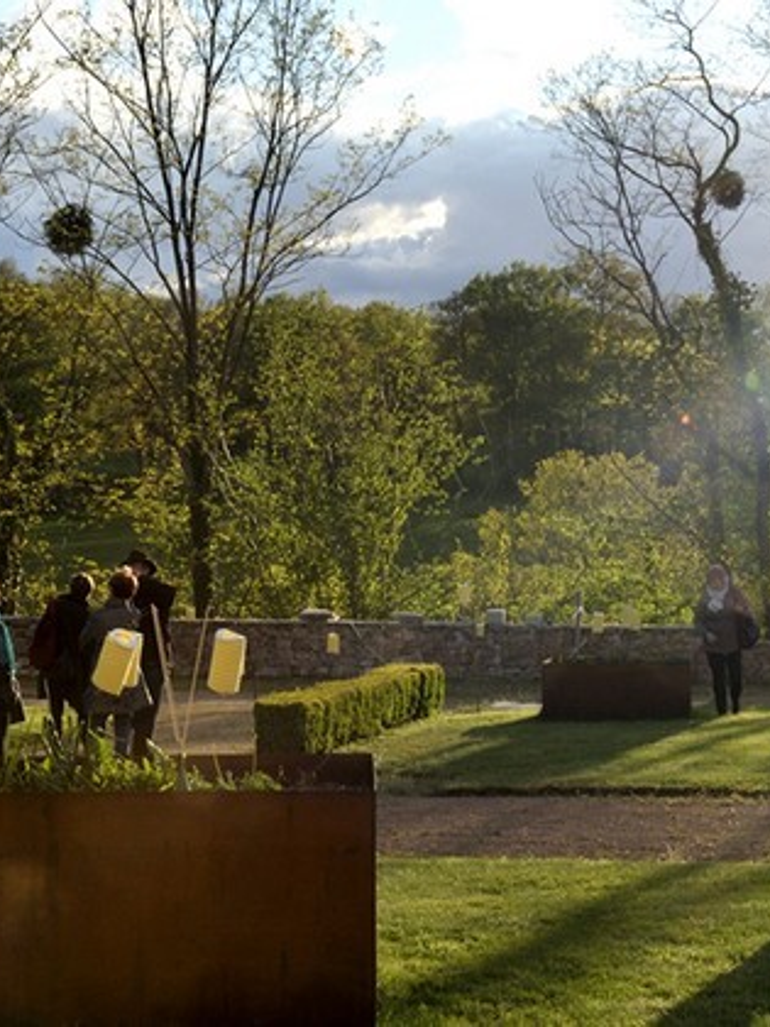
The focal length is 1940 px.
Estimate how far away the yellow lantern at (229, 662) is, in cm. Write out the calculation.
Edges: (231, 629), (222, 695)
True span ≈ 22.4 cm
Span in pixels = √((231 − 222)² + (695 − 629)²) = 67 px
Depth = focal length × true span ÷ span in pixels = 1940 × 22.4 ÷ 67 = 648.6 cm
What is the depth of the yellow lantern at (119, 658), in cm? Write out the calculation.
Edges: (116, 628), (116, 695)
True span ≈ 20.6 cm
Span in pixels = 695 − 628 = 67 px
Depth = focal length × true span ÷ span in pixels = 1940 × 20.6 ÷ 67 = 596.5 cm
